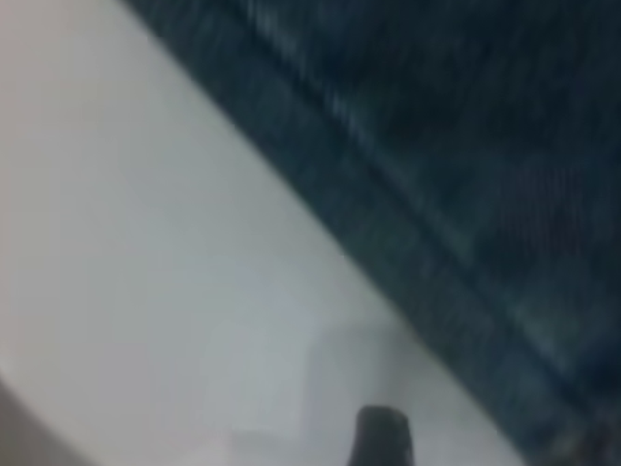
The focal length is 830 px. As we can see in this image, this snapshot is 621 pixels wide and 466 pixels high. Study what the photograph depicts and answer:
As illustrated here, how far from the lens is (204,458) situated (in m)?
0.155

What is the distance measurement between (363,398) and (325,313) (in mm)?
17

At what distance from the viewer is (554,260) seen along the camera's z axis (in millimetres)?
126

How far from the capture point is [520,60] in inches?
4.63

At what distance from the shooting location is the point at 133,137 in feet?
0.461

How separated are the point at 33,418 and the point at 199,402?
32 millimetres

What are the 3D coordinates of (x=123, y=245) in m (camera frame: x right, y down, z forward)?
(-0.033, 0.002, 0.146)

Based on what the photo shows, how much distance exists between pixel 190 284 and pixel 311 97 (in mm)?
41

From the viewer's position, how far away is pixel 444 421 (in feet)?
0.471

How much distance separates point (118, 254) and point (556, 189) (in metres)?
0.075

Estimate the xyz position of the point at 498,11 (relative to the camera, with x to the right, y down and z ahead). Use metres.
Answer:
(0.026, -0.031, 0.116)

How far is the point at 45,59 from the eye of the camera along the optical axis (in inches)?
5.48

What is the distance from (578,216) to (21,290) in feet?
0.316

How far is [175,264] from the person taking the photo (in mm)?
146

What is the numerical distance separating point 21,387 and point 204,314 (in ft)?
0.125

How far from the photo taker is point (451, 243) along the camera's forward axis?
0.130 m

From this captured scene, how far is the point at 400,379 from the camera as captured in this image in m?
0.143

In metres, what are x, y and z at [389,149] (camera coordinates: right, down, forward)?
(0.012, -0.013, 0.127)
